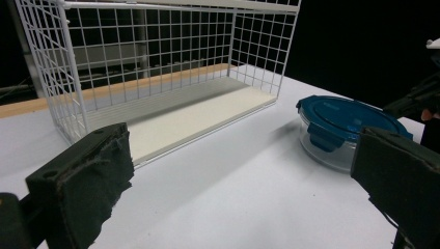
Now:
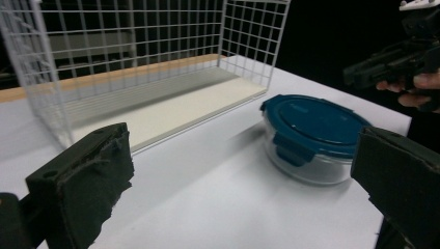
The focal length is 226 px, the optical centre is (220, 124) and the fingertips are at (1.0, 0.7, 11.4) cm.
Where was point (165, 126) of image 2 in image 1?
[179, 134]
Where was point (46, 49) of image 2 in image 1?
[71, 63]
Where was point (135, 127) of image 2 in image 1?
[150, 135]
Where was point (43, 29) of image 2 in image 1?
[69, 45]
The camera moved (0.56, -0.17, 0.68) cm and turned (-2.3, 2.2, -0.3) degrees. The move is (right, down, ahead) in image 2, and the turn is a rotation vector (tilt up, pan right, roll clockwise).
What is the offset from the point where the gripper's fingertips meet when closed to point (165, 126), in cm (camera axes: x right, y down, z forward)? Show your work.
Same point in image 1: (179, 134)
Lens distortion: small
With the camera's turn undone = (179, 134) rotated by (2.3, -2.2, 0.3) degrees = (170, 125)
Parallax in x = 170 − 165 = 5 px, too small to triangulate
Depth by eye ≈ 33.5 cm
Right of the camera = (x − centre x) × depth / focal length = (165 − 220) × 33.5 / 226 = -8.2 cm
Down from the camera = (y − centre y) × depth / focal length = (126 − 124) × 33.5 / 226 = 0.3 cm
From the fingertips = (right, down, depth) − fingertips = (-8.2, 0.3, 33.5) − (1.0, 0.7, 11.4) = (-9.2, -0.4, 22.1) cm
Between the fingers? no
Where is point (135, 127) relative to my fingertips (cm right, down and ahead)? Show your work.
Same point in image 1: (150, 135)
Lens distortion: small
With the camera's turn undone = (150, 135) rotated by (2.3, -2.2, 0.3) degrees = (140, 126)
Parallax in x = 140 − 135 = 5 px, too small to triangulate
Depth by eye ≈ 32.1 cm
Right of the camera = (x − centre x) × depth / focal length = (135 − 220) × 32.1 / 226 = -12.1 cm
Down from the camera = (y − centre y) × depth / focal length = (127 − 124) × 32.1 / 226 = 0.4 cm
From the fingertips = (right, down, depth) − fingertips = (-12.1, 0.4, 32.1) − (1.0, 0.7, 11.4) = (-13.1, -0.3, 20.7) cm
Between the fingers? no
